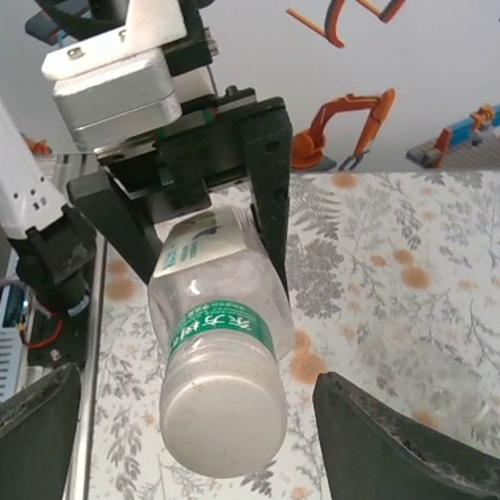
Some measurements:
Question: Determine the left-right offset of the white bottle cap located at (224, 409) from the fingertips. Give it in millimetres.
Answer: Right by 8 mm

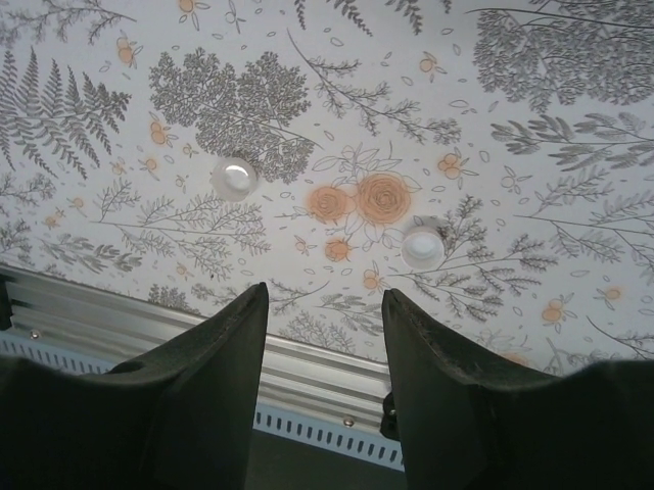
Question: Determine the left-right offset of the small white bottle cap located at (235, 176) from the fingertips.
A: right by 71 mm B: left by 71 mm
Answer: B

